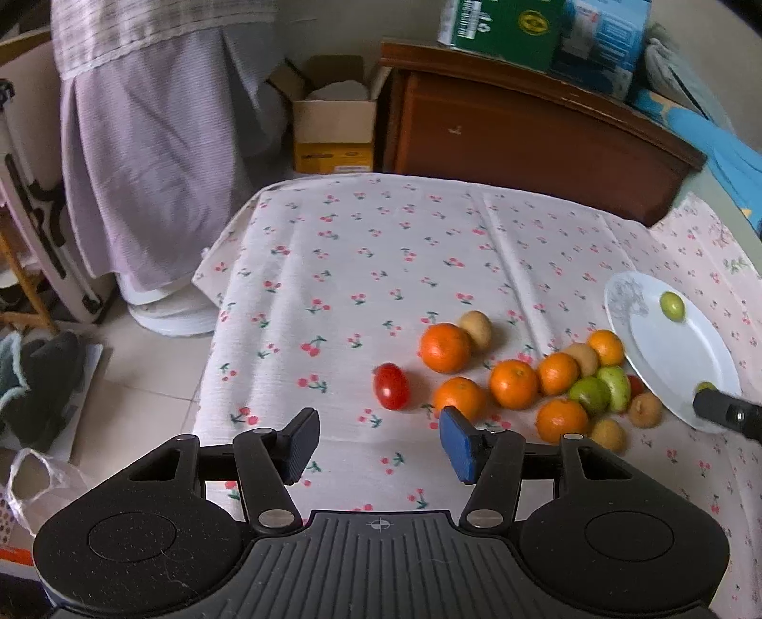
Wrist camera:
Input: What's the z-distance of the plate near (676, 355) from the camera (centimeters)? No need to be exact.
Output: Approx. 27 cm.
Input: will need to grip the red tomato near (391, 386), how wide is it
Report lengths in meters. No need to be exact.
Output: Approx. 0.02 m.
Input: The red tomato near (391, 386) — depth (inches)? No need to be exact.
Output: Approx. 8 in.
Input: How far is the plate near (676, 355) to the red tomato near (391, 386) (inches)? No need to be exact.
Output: Approx. 12 in.
